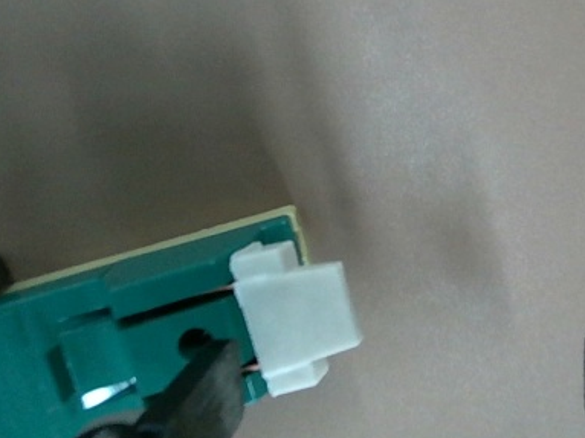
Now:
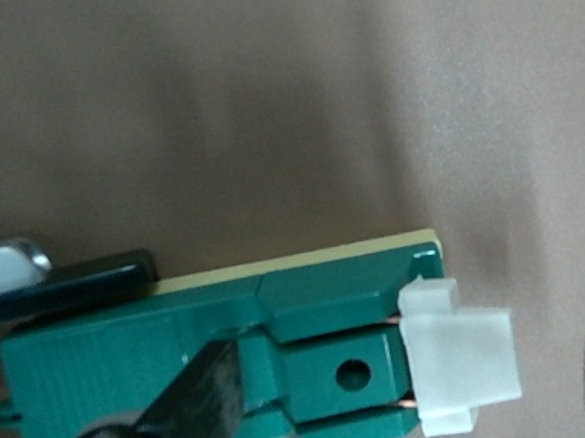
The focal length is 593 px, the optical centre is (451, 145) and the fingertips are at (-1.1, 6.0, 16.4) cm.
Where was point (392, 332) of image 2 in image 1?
[231, 298]
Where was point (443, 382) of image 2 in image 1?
[282, 339]
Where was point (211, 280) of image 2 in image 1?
[63, 275]
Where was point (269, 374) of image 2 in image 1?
[116, 354]
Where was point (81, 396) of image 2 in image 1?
out of view
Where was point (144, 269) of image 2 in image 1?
out of view
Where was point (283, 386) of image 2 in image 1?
[128, 363]
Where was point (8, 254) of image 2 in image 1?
out of view
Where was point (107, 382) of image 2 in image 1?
out of view
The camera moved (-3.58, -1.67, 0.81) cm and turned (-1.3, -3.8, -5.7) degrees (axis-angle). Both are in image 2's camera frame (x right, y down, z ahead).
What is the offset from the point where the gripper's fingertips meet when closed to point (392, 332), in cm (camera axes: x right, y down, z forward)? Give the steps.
Match in image 1: (231, 298)
Lens distortion: small
Corrected for the turn = (231, 298) rotated by (1.3, 3.8, 5.7) degrees = (263, 260)
Disparity in x = 263 - 392 = -129 px
Pixels from centre = 263 - 451 = -188 px
Depth = (focal length * move right - pixels from centre * move ahead) / disparity = (593 * (-3.58) - (-188) * 0.81) / (-129) = (-2122.94 - (-152.28)) / (-129) = -1970.66 / (-129) = 15.3 cm
Right of the camera = (x - centre x) * depth / focal length = (392 - 451) * 15.3 / 593 = -1.5 cm
Down from the camera = (y - centre y) * depth / focal length = (332 - 145) * 15.3 / 593 = 4.8 cm
From the fingertips = (right, down, depth) - fingertips = (-1.5, 4.8, 15.3) - (-1.1, 6.0, 16.4) = (-0.4, -1.2, -1.1) cm
Would closing now pinch that exact spot? maybe
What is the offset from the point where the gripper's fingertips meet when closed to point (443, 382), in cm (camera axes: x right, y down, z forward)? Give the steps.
Match in image 1: (282, 339)
Lens distortion: small
Corrected for the turn = (282, 339) rotated by (1.3, 3.8, 5.7) degrees = (308, 306)
Disparity in x = 308 - 443 = -135 px
Pixels from centre = 308 - 451 = -143 px
Depth = (focal length * move right - pixels from centre * move ahead) / disparity = (593 * (-3.58) - (-143) * 0.81) / (-135) = (-2122.94 - (-115.83)) / (-135) = -2007.11 / (-135) = 14.9 cm
Right of the camera = (x - centre x) * depth / focal length = (443 - 451) * 14.9 / 593 = -0.2 cm
Down from the camera = (y - centre y) * depth / focal length = (382 - 145) * 14.9 / 593 = 6.0 cm
From the fingertips = (right, down, depth) - fingertips = (-0.2, 6.0, 14.9) - (-1.1, 6.0, 16.4) = (0.9, 0.0, -1.5) cm
Would closing now pinch that exact spot? yes
